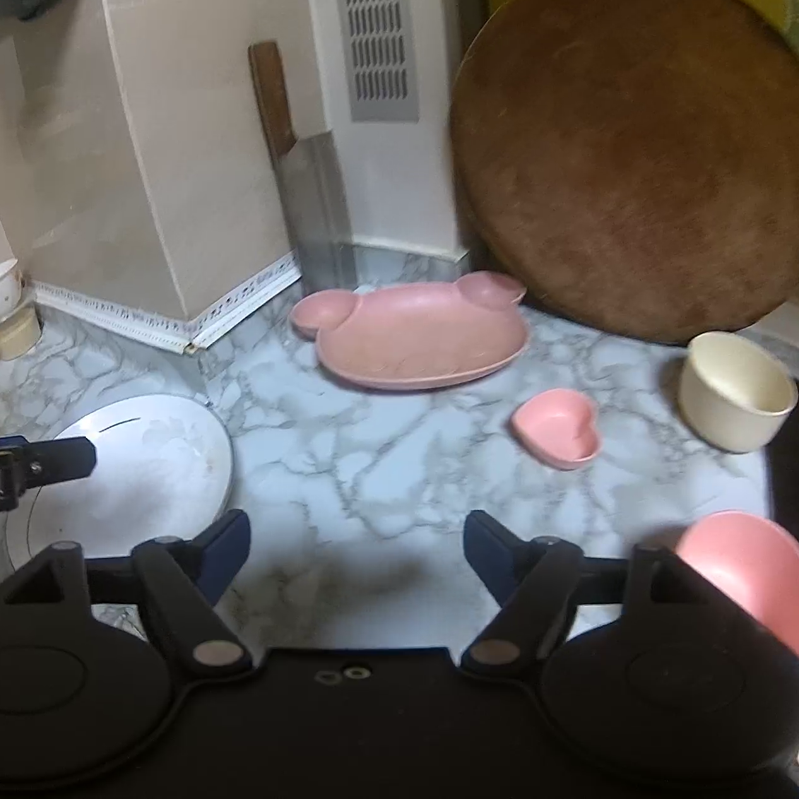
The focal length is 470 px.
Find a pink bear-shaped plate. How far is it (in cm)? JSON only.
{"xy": [420, 342], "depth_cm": 44.9}
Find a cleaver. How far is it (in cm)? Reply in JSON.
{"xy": [315, 200], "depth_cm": 45.0}
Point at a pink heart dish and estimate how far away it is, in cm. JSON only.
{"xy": [558, 427], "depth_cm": 34.8}
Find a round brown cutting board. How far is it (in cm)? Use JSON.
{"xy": [640, 162], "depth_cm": 30.6}
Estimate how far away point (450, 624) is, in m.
0.249
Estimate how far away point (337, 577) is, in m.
0.280
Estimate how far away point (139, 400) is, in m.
0.381
